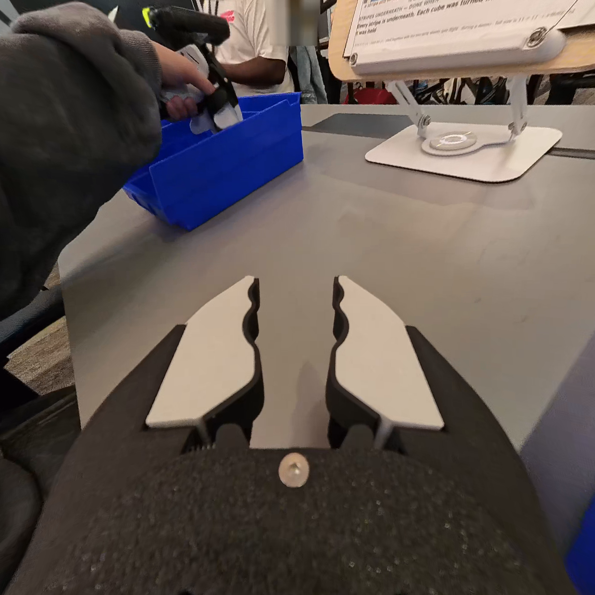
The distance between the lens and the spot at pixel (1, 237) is 26.0 cm.
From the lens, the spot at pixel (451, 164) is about 34.9 cm away.
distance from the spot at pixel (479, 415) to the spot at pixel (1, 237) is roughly 41.6 cm
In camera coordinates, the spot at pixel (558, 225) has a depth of 23.9 cm.
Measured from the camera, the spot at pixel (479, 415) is 6.3 cm away.
